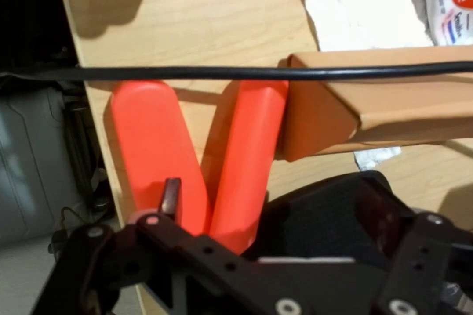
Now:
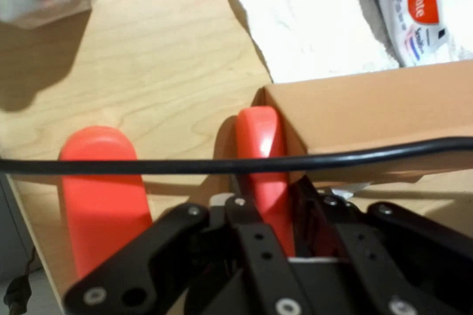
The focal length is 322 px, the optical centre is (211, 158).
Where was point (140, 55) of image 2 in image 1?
[215, 20]
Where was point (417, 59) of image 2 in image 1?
[453, 41]
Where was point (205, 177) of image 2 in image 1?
hidden
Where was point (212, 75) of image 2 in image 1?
[273, 42]
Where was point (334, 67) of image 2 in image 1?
[378, 43]
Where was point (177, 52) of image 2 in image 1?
[246, 20]
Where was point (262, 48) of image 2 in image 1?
[317, 21]
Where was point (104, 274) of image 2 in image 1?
on the gripper
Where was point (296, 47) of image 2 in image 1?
[347, 22]
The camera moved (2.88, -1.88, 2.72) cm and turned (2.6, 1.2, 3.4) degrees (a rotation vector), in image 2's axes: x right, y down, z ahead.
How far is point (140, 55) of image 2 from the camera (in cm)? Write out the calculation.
Same point in image 1: (215, 20)
Lens distortion: small
Without the rotation = (215, 20) rotated by (-2.6, -1.2, -3.4) degrees = (201, 37)
Shift in x = 201 − 140 = 61 px
Pixels from centre = 201 − 211 = -10 px
Depth = (focal length × move right − pixels from centre × move ahead) ÷ shift = (322 × 2.88 − (-10) × 2.72) ÷ 61 = (927.36 − (-27.2)) ÷ 61 = 954.56 ÷ 61 = 15.6 cm
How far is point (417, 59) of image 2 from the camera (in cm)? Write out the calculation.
Same point in image 1: (453, 41)
Lens distortion: small
Without the rotation = (453, 41) rotated by (-2.6, -1.2, -3.4) degrees = (432, 45)
Shift in x = 432 − 417 = 15 px
Pixels from centre = 432 − 211 = 221 px
Depth = (focal length × move right − pixels from centre × move ahead) ÷ shift = (322 × 2.88 − 221 × 2.72) ÷ 15 = (927.36 − 601.12) ÷ 15 = 326.24 ÷ 15 = 21.7 cm
